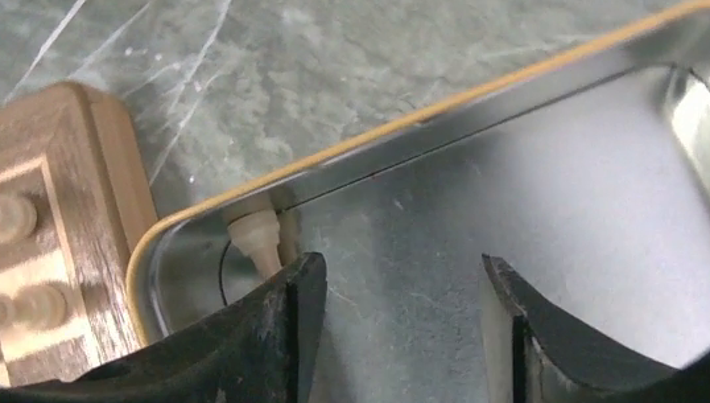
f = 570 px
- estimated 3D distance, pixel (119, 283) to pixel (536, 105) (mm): 152
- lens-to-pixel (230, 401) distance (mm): 85
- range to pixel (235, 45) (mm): 224
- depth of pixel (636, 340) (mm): 177
